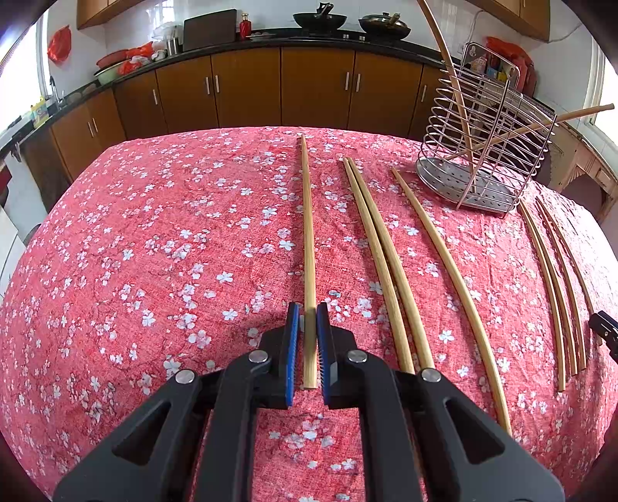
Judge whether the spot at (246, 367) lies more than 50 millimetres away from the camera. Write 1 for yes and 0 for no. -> 1
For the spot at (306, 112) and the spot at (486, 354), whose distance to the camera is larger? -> the spot at (306, 112)
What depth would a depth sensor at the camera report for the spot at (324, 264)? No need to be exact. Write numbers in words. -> one hundred fifty millimetres
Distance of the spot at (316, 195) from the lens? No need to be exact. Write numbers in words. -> one hundred ninety-five millimetres
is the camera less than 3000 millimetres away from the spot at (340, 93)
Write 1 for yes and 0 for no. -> 1
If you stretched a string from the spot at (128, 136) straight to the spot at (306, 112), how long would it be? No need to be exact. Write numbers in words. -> one thousand two hundred thirty-five millimetres
